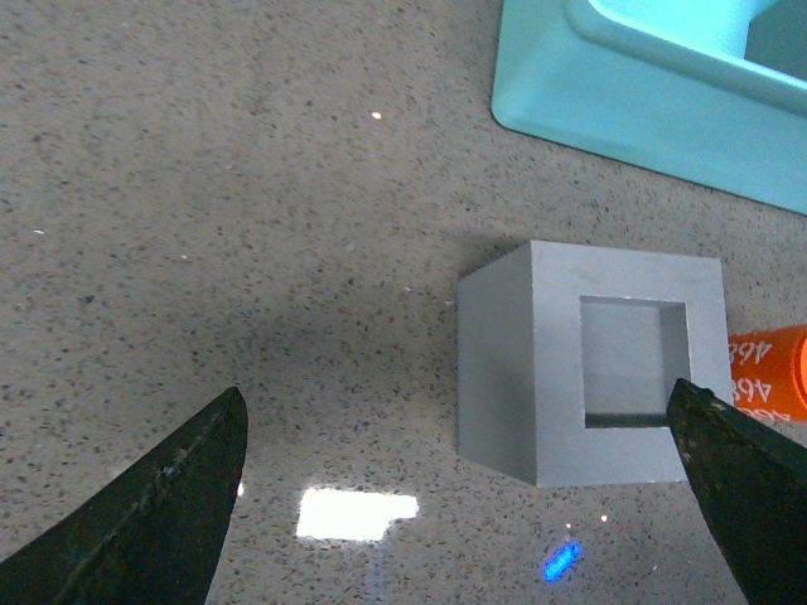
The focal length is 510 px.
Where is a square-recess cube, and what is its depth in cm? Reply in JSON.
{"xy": [531, 377], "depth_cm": 18.3}
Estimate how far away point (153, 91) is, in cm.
24.1
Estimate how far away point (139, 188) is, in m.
0.232
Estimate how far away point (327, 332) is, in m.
0.244
